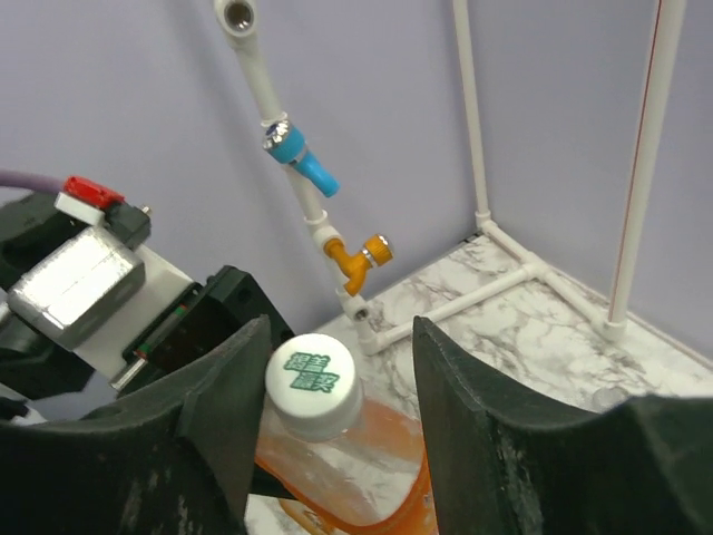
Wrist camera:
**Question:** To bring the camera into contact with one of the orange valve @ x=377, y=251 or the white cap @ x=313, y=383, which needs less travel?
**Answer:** the white cap

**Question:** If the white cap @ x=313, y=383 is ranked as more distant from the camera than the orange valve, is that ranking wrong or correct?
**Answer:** wrong

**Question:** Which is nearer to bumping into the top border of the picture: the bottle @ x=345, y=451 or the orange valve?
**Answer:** the orange valve

